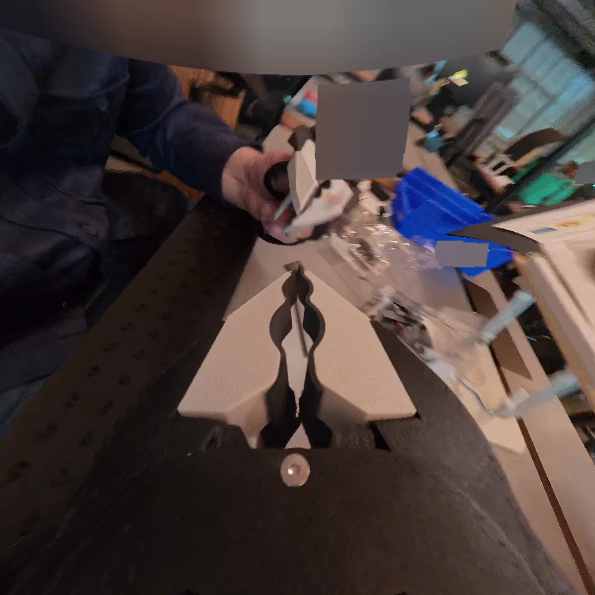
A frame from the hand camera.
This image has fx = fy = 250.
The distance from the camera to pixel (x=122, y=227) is 37.5 cm.
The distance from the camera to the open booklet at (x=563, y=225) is 42.3 cm.
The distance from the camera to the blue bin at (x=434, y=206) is 55.5 cm.
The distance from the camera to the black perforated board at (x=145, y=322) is 23.2 cm.
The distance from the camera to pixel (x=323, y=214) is 18.9 cm.
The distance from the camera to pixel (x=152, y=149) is 38.2 cm.
